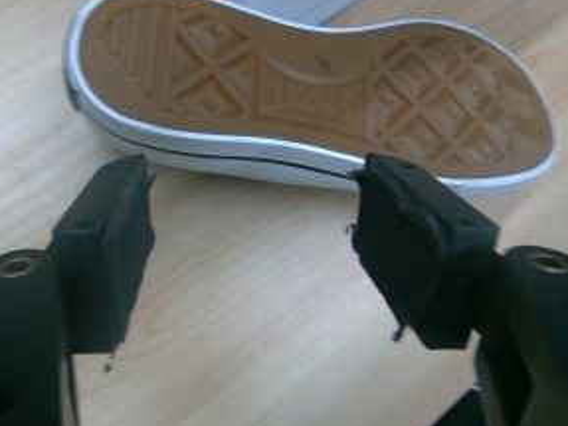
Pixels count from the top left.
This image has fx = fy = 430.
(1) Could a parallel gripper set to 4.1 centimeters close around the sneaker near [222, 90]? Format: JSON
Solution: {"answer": false}
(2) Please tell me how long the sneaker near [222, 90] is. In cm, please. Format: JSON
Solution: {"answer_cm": 22.3}
